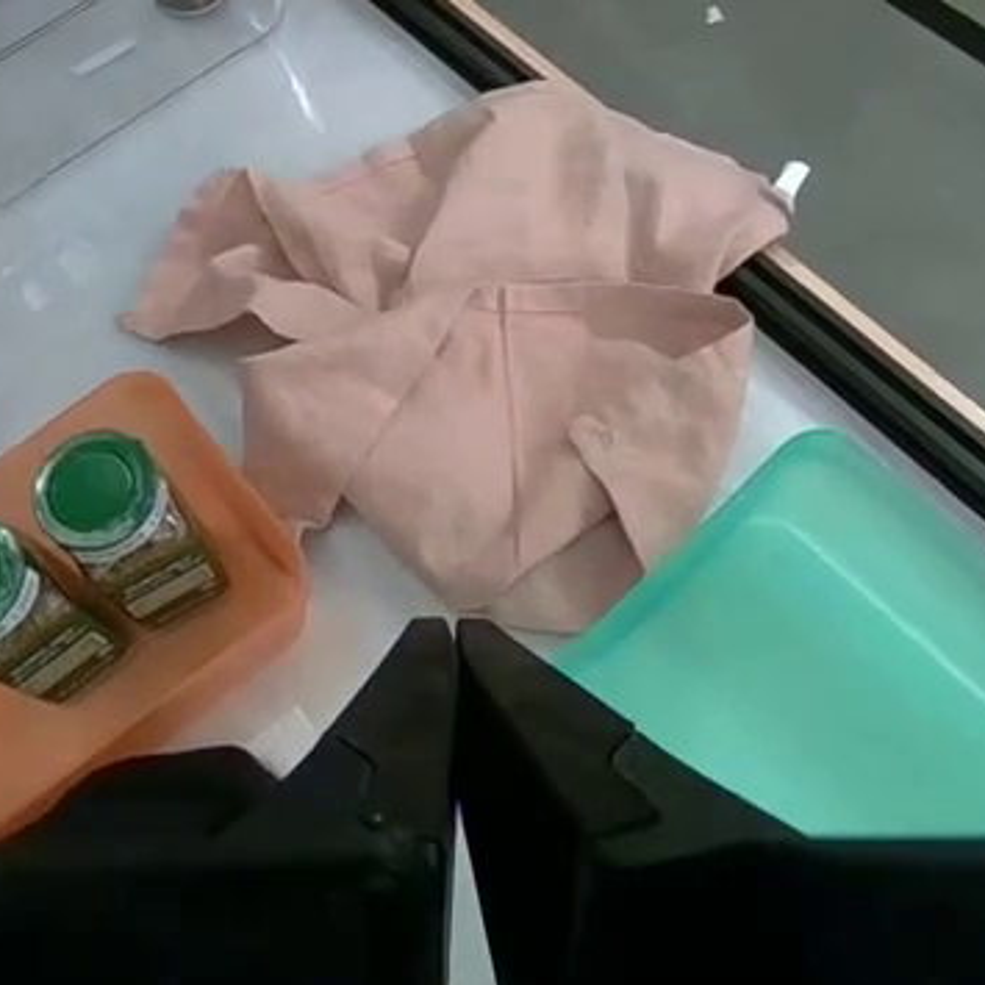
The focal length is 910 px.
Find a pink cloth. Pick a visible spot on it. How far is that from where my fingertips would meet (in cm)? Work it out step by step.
Where the fingertips would meet: pixel (460, 659), depth ~ 10.9 cm
Pink cloth: pixel (498, 398), depth ~ 41.3 cm
Forward = object depth - fingertip depth = 41.3 - 10.9 = 30.4 cm
Right of the fingertips ~ 4.7 cm
Down from the fingertips ~ -6.8 cm
Distance = sqrt(forward**2 + right**2 + down**2) = sqrt(30.4**2 + 4.7**2 + (-6.8)**2) = 31.5 cm
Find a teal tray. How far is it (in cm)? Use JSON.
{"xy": [842, 656], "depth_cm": 37.3}
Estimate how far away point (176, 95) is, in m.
0.524
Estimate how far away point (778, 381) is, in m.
0.422
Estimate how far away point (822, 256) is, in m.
1.463
